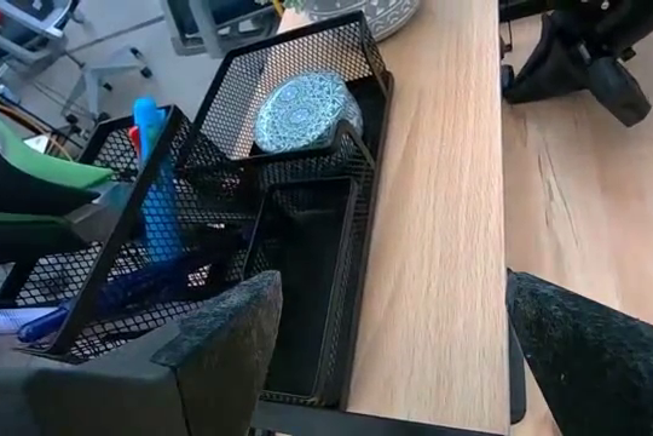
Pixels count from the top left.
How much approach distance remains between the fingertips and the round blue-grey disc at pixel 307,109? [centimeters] 13.2 centimeters.
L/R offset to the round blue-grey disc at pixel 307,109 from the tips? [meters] Left: 0.041 meters.
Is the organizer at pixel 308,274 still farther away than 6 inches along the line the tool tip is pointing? No.
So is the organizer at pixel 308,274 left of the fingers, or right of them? Left.
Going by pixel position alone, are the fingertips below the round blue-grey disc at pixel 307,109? Yes.
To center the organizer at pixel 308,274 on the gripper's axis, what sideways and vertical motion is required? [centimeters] Left: 3.8 centimeters, then down: 3.9 centimeters.
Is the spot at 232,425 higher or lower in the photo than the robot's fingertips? Lower.
